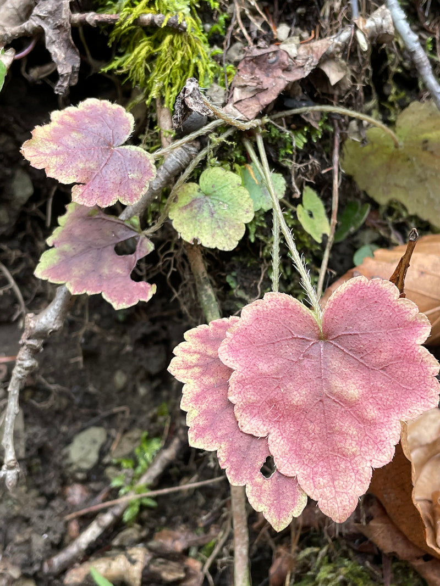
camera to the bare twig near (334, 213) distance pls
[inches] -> 8.5 inches
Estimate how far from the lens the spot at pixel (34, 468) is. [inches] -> 9.5 inches
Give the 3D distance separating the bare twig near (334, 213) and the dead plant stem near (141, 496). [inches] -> 5.3 inches
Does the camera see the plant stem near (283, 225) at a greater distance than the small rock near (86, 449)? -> no
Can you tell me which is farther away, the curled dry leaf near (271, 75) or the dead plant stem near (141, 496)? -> the dead plant stem
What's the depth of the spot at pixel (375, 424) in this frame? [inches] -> 6.1 inches
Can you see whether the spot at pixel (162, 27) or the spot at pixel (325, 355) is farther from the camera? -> the spot at pixel (162, 27)
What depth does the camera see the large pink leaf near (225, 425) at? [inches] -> 6.3 inches
